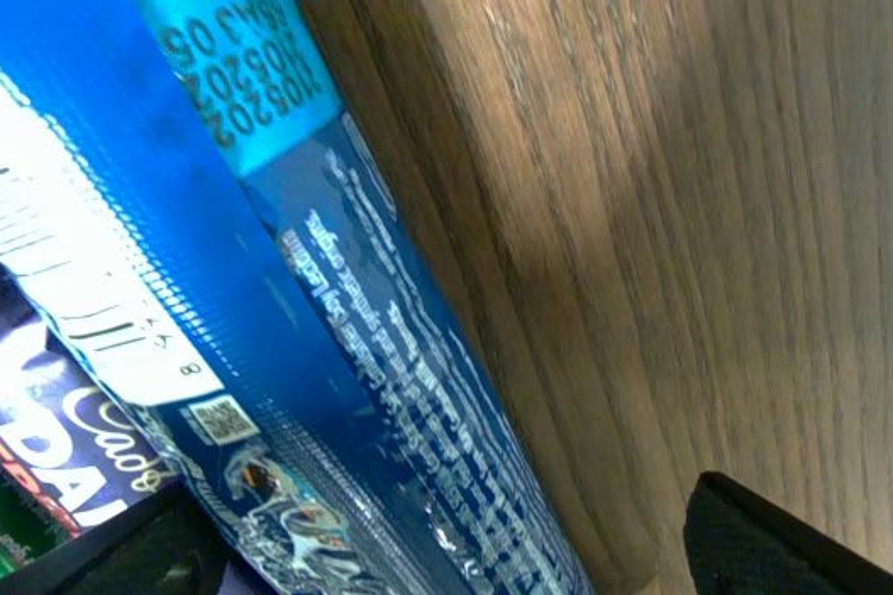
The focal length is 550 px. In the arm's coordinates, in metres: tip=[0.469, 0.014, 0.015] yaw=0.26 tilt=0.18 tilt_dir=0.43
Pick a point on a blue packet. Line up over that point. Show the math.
Blue packet: at (219, 270)
Spot straight below the gripper: (449, 500)
Error right in the picture ≈ -0.026 m
Error up in the picture ≈ 0.050 m
Picture right, in the arm's axes = (cos(yaw), sin(yaw)) = (cos(0.26), sin(0.26)) = (0.966, 0.257)
Picture up, in the arm's axes = (-sin(yaw), cos(yaw)) = (-0.257, 0.966)
Move = error right × picture right + error up × picture up = -0.026 × (0.966, 0.257) + 0.050 × (-0.257, 0.966) = (-0.038, 0.042) m
New position = tip + move = (0.469, 0.014) + (-0.038, 0.042) = (0.431, 0.056) m
Distance to move = √((-0.038)² + 0.042²) = 0.057 m
Lined up already (within 0.02 m)? 0.057 ≥ 0.02, so no
